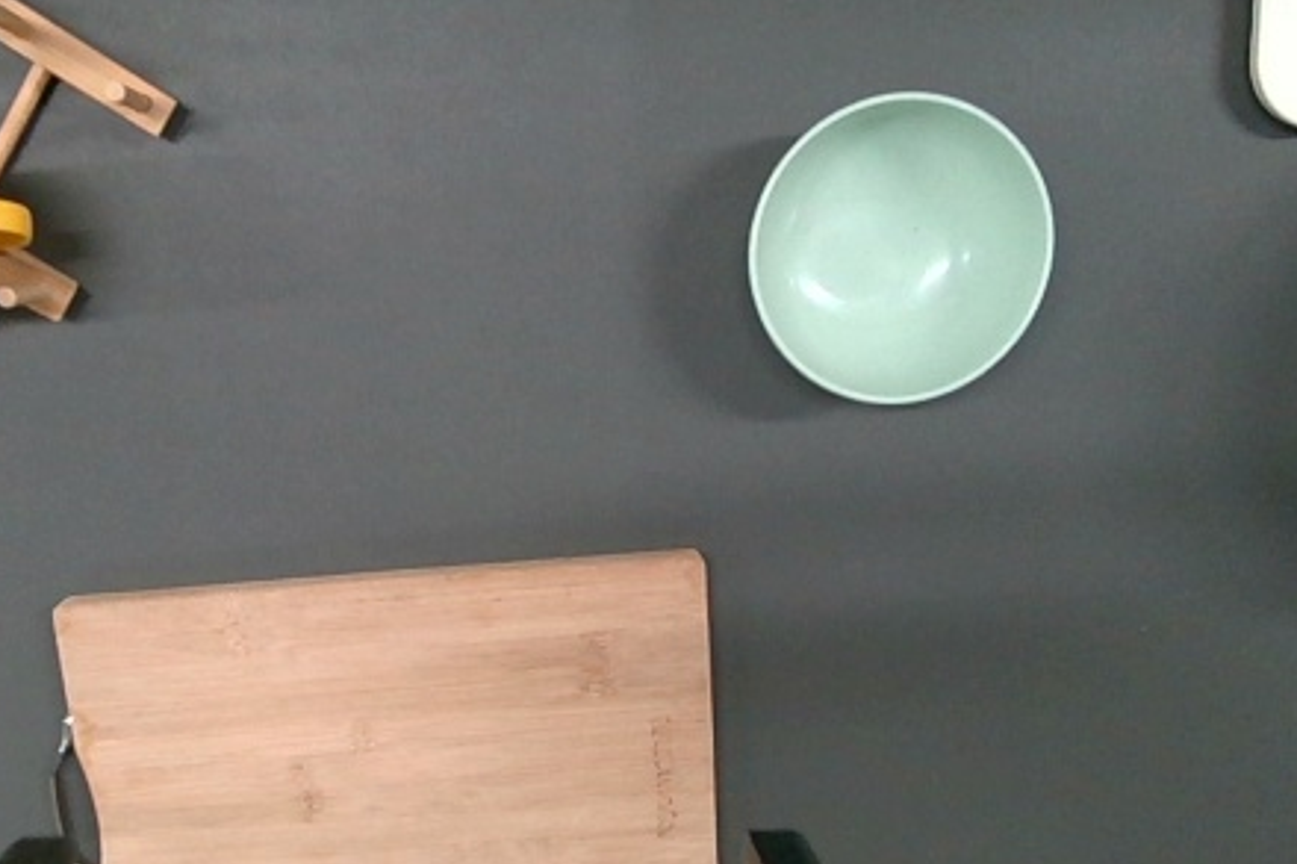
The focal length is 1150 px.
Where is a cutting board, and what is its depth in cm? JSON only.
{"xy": [396, 785], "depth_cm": 59.5}
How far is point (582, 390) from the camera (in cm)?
56.8
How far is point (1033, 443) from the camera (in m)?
0.574
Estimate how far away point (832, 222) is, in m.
0.539
